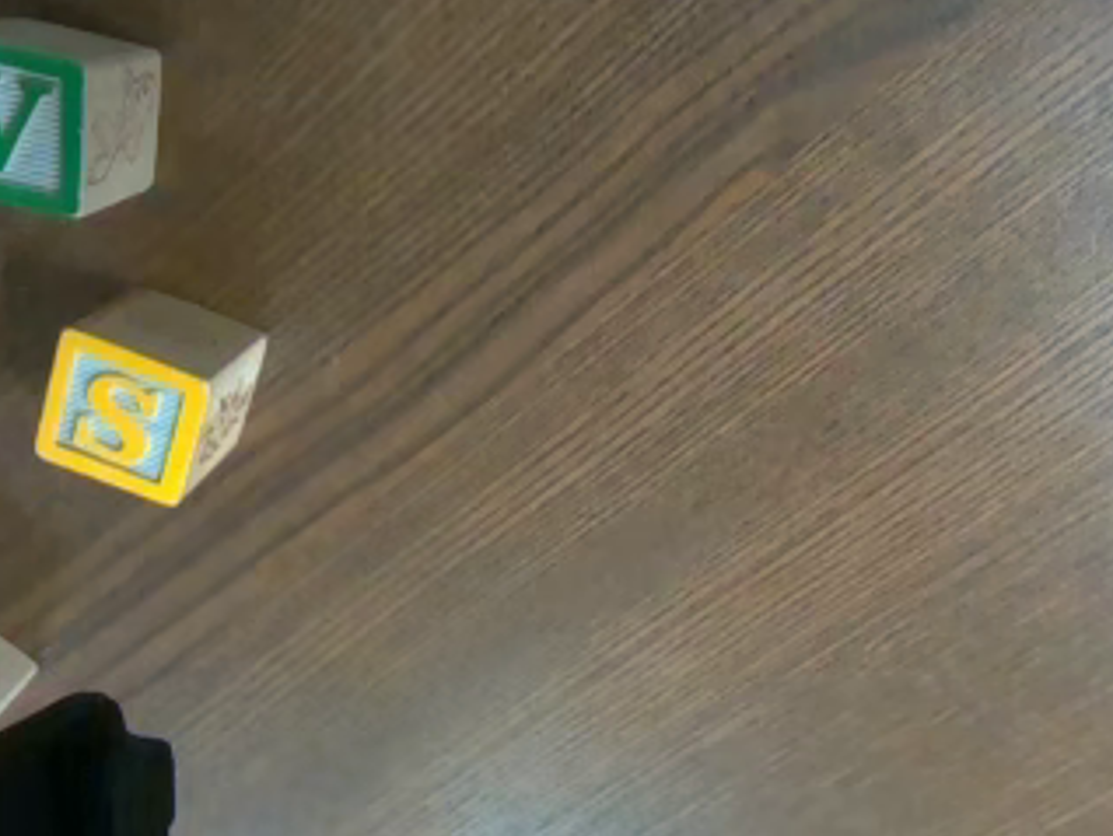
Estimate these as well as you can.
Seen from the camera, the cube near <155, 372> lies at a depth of 8.7 inches.
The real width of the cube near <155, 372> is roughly 1.5 inches.
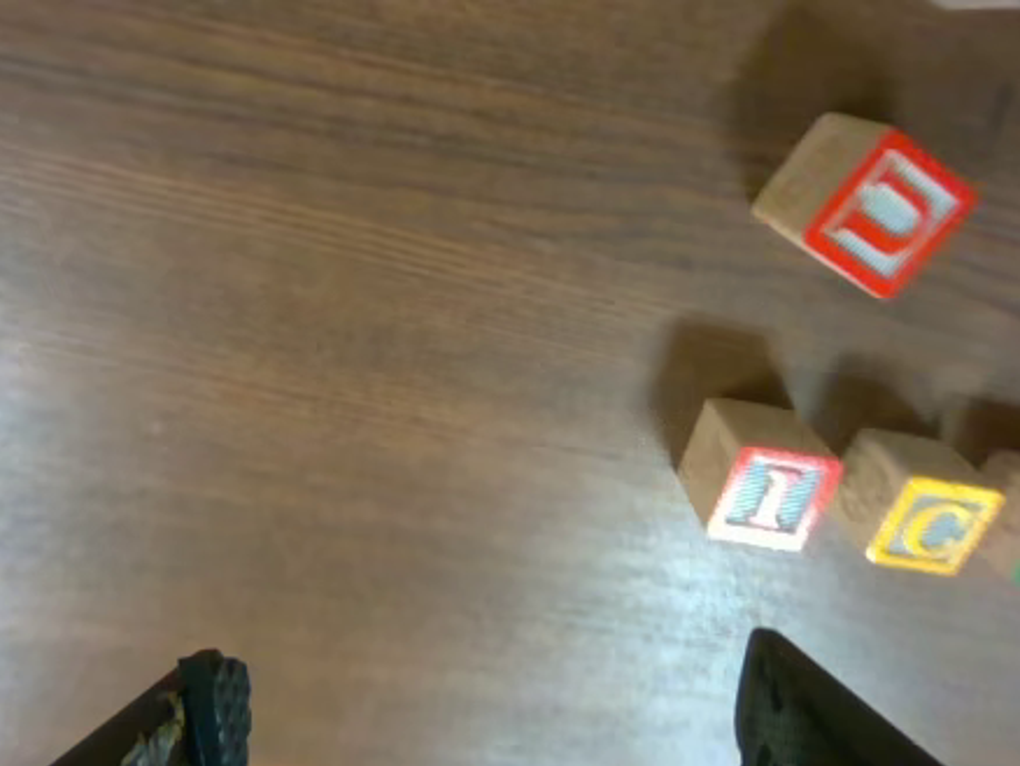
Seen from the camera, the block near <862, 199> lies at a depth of 6.7 inches.
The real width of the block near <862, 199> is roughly 1.6 inches.
